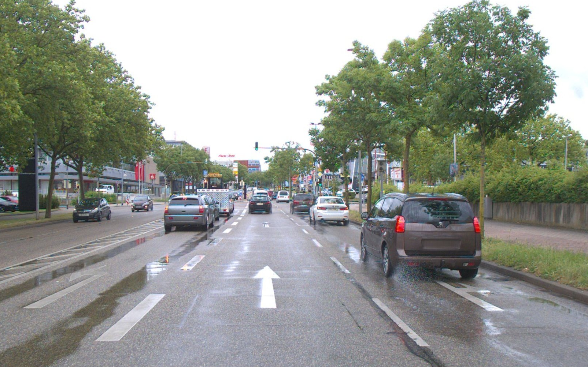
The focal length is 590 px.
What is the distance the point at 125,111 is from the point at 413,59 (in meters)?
23.8

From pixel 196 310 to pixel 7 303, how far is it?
2.78m

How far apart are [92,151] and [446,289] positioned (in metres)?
40.6

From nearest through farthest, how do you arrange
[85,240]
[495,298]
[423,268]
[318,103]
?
1. [495,298]
2. [423,268]
3. [85,240]
4. [318,103]

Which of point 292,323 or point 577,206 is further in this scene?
point 577,206

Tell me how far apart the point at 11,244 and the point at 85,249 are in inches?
183

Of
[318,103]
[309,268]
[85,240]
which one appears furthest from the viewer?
[318,103]

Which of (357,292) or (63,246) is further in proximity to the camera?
(63,246)

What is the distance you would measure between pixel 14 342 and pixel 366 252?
935cm

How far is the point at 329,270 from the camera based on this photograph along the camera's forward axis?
40.5ft

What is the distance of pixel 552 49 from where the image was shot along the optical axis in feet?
54.9

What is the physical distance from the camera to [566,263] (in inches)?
430

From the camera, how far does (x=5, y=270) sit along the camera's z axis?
12.1m

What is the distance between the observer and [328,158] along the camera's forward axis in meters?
51.0

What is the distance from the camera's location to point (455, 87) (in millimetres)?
15805

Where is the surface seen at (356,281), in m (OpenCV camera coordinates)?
(1.14, 1.73, 10.89)

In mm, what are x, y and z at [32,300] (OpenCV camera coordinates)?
(-3793, 1619, 8487)

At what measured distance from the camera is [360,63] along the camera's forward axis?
25.1 meters

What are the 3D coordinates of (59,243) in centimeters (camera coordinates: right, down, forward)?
(-762, 187, 1901)

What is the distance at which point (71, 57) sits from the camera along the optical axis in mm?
34676

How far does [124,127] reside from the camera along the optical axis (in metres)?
40.6

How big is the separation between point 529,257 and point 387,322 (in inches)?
241

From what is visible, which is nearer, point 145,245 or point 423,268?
point 423,268
